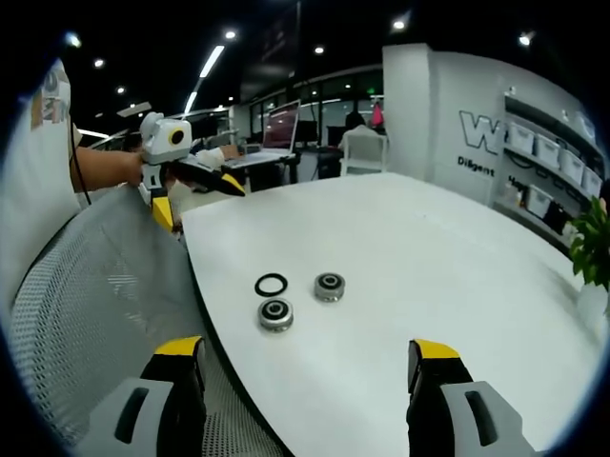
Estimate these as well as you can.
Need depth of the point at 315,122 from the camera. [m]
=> Around 2.394 m.
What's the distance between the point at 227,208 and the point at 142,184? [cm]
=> About 34.6 cm apart.
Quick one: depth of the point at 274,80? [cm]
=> It's roughly 55.2 cm from the lens.
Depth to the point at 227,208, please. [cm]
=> Close to 54.9 cm.
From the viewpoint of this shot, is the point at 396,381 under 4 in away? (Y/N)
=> N.
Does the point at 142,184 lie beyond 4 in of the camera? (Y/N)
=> Y.
